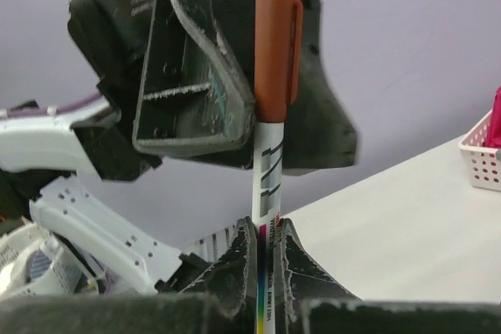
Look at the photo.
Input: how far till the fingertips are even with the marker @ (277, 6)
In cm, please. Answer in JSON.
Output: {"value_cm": 3.1}
